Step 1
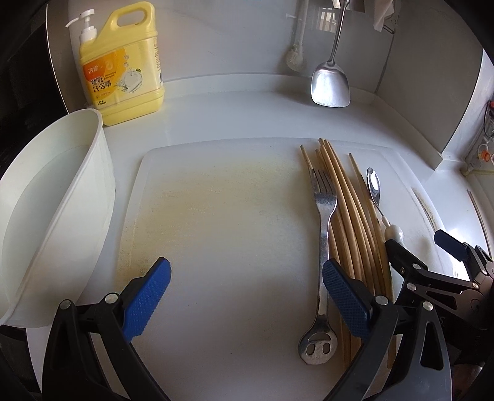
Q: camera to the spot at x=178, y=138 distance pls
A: 23.1 centimeters.
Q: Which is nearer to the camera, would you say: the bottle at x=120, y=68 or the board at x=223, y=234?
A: The board.
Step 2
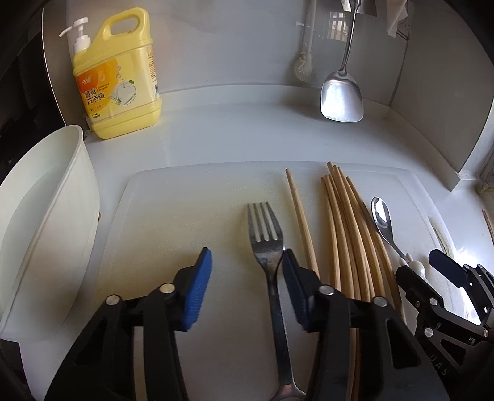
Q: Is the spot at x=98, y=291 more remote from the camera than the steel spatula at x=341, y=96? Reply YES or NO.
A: NO.
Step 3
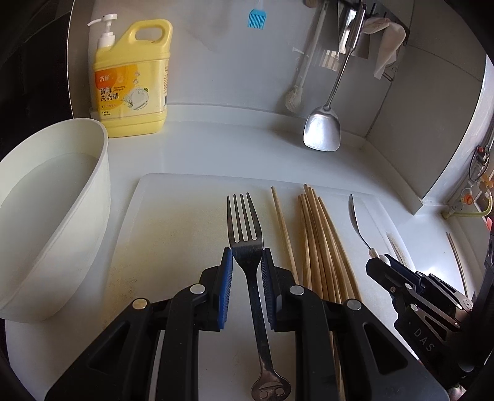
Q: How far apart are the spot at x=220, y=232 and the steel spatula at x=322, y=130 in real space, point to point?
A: 30.5 centimeters.
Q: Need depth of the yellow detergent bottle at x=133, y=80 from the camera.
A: 21.1 centimeters.
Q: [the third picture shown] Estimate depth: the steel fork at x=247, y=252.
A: 11.6 centimeters.
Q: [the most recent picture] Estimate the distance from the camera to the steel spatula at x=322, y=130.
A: 34.5 centimeters.
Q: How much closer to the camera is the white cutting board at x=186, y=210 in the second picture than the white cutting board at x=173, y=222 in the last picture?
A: 2.4 centimeters.
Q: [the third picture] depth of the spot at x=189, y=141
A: 30.5 centimeters.
